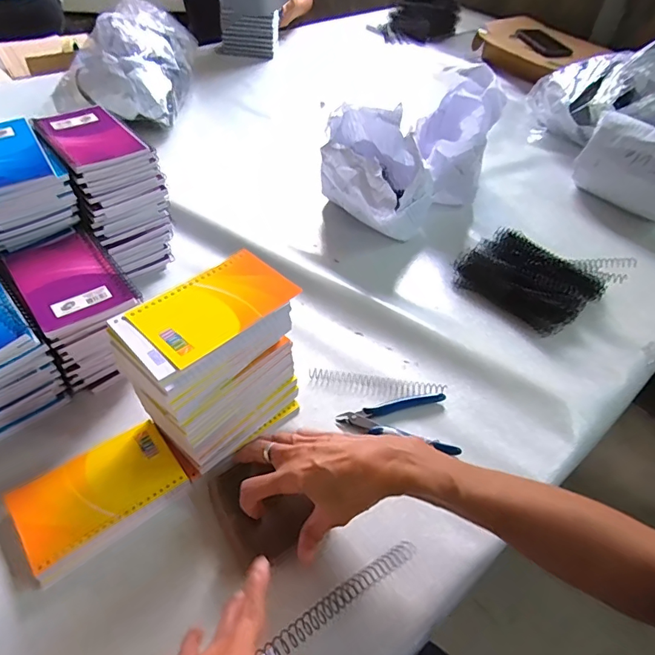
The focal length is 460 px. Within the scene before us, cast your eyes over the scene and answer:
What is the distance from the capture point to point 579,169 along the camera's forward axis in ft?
2.73

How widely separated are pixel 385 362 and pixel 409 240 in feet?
0.85

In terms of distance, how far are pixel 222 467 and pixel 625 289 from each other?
23.27 inches

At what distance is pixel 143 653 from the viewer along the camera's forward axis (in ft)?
1.12

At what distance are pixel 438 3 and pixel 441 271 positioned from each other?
1120 mm

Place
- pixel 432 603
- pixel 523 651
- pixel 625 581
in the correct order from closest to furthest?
1. pixel 625 581
2. pixel 432 603
3. pixel 523 651

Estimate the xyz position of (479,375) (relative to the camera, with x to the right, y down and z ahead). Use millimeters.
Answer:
(176, 55, 532)

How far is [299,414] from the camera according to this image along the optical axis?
19.27 inches

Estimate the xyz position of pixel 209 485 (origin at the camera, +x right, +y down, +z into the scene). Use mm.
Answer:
(-108, 144, 418)

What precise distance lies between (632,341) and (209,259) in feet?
1.90

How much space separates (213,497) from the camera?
1.345 ft

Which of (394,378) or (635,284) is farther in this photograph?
(635,284)

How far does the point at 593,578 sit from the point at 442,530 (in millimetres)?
119

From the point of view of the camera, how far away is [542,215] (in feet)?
2.59

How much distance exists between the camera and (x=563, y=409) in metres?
0.51

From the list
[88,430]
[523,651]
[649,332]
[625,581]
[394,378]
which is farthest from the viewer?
[523,651]

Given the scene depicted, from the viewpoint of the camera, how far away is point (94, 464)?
1.383 ft

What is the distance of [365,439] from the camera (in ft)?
1.21

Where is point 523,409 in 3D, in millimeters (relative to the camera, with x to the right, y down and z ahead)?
(218, 91, 509)

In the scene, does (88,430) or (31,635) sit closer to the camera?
(31,635)

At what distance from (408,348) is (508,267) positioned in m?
0.19

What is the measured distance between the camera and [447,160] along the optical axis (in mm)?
716

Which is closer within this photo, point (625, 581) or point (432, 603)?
point (625, 581)
